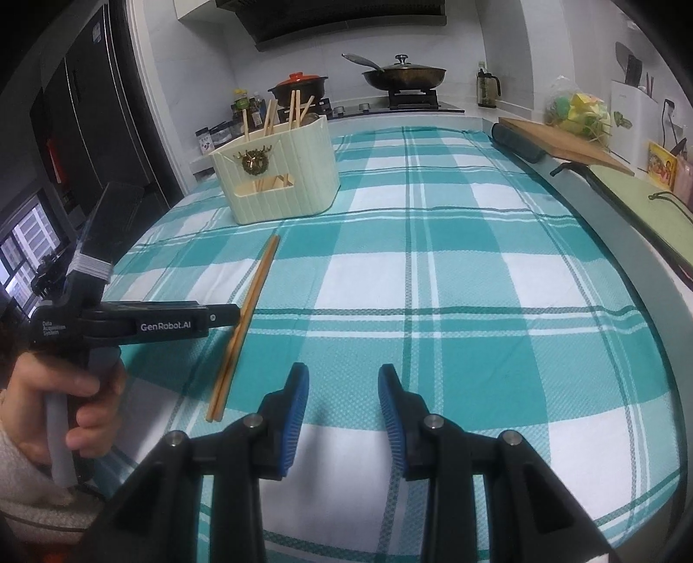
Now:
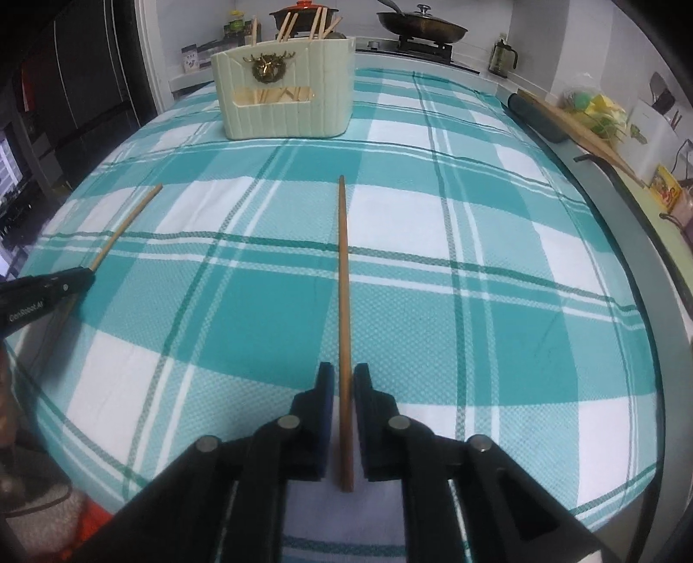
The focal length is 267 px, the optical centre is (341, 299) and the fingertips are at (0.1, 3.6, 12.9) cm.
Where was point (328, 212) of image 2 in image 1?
[307, 282]
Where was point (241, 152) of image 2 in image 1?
[247, 236]
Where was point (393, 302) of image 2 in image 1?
[348, 350]
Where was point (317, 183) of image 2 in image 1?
[301, 258]
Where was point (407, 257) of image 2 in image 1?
[366, 312]
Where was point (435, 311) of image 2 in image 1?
[384, 353]
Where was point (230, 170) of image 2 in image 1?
[237, 253]
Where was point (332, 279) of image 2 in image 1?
[304, 336]
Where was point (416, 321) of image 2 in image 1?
[367, 363]
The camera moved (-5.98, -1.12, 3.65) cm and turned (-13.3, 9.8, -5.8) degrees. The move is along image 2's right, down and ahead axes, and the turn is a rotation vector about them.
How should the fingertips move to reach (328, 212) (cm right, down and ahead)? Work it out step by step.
Match in image 1: (307, 282)
Lens distortion: small
With the camera's turn undone = (307, 282) rotated by (13.3, -9.8, 5.8) degrees = (262, 210)
Shift in x = 262 − 328 = -66 px
Pixels from centre = 262 − 341 = -79 px
Depth = (focal length × move right − pixels from centre × move ahead) / shift = (267 × (-5.98) − (-79) × 3.65) / (-66) = (-1596.66 − (-288.35)) / (-66) = -1308.31 / (-66) = 19.8 cm
Right of the camera ≈ -1.0 cm
Down from the camera ≈ -6.8 cm
Offset = (right, down, depth) − fingertips = (-1.0, -6.8, 19.8) − (0.1, 3.6, 12.9) = (-1.1, -10.4, 6.9) cm
Would the fingertips close on that exact spot? no
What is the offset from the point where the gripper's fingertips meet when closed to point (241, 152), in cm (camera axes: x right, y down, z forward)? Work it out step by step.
Match in image 1: (247, 236)
Lens distortion: too large to triangulate
Estimated depth ≈ 25.4 cm
Right of the camera ≈ -11.4 cm
Down from the camera ≈ -16.8 cm
Offset = (right, down, depth) − fingertips = (-11.4, -16.8, 25.4) − (0.1, 3.6, 12.9) = (-11.5, -20.4, 12.5) cm
Would the fingertips close on that exact spot? no
